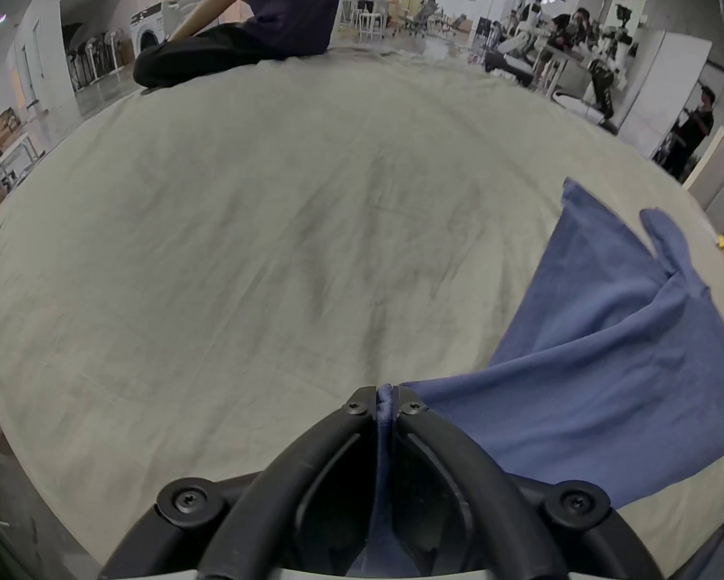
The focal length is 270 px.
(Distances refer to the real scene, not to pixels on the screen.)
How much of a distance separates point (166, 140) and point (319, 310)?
0.307 meters

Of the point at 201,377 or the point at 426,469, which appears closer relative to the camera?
the point at 426,469

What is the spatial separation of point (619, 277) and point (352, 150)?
28.5cm

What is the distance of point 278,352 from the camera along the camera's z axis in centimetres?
13.8

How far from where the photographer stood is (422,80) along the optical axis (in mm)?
430

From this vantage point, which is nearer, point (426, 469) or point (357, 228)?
point (426, 469)

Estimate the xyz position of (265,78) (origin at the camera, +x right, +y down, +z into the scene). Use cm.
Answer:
(-18.5, -37.8, 37.6)

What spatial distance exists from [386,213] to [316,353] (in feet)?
0.380

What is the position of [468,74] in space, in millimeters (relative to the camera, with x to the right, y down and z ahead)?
(279, -584, 544)

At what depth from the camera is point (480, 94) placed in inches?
16.99

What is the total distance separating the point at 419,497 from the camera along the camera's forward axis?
0.071 meters

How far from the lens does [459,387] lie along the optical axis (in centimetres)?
12.5

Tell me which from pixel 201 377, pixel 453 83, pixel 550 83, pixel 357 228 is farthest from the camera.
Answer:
pixel 550 83

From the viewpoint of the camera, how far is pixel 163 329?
13.6cm

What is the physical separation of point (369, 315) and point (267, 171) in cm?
16.0

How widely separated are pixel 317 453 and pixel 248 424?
6.8 cm

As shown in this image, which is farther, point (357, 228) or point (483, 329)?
point (357, 228)

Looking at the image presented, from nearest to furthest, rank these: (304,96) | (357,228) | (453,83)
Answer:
(357,228)
(304,96)
(453,83)

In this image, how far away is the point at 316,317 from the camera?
15.0 centimetres

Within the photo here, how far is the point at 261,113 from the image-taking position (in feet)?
0.929

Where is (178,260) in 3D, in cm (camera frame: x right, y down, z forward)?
(-12.7, -1.8, 16.2)

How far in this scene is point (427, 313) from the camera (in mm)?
157

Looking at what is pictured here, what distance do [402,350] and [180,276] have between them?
0.147 meters
